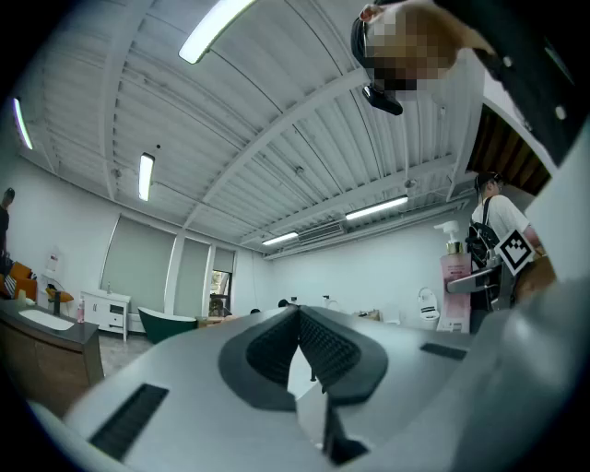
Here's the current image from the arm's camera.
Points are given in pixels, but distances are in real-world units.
The straight-line distance between the spot at pixel (308, 160) and the spot at pixel (370, 253) is 9.2 feet.
The straight-line distance between the spot at pixel (174, 248) and the spot at pixel (324, 184) is 12.7 feet.
The straight-line distance between the spot at pixel (404, 205) and the spot at pixel (266, 236) is 12.3 feet.
From the camera's viewpoint, the closer of the spot at pixel (266, 236) and the spot at pixel (324, 184) is the spot at pixel (324, 184).
Looking through the camera, the spot at pixel (308, 160) is about 6.1 feet away.
The distance between the camera and the spot at pixel (174, 248) comes out to 9.6 feet.
The camera is separated from the spot at pixel (350, 195) by 7.8 feet.
